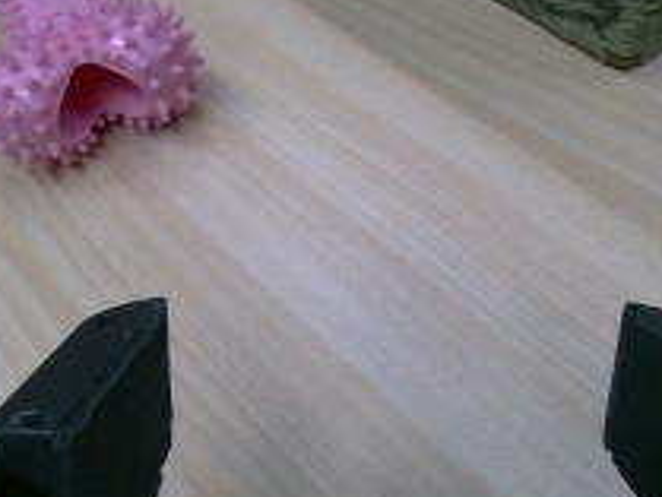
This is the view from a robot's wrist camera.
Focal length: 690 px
How far back from the lens is the spot at pixel (x=239, y=90) in metres? Leave out the unit. 0.200
Is the spot at pixel (x=432, y=242) more remote from the camera than the spot at pixel (x=483, y=83)? Answer yes or no. no
Please tell me the depth of the toy at (x=64, y=30) as seen from the camera. Measure in metres. Leave out the unit. 0.177
I'd like the distance from the camera to the spot at pixel (x=419, y=352). Measure in metres. Leave out the unit. 0.146
What's the distance to the spot at pixel (x=245, y=492) from the camera position in metres? Leave out the unit. 0.131
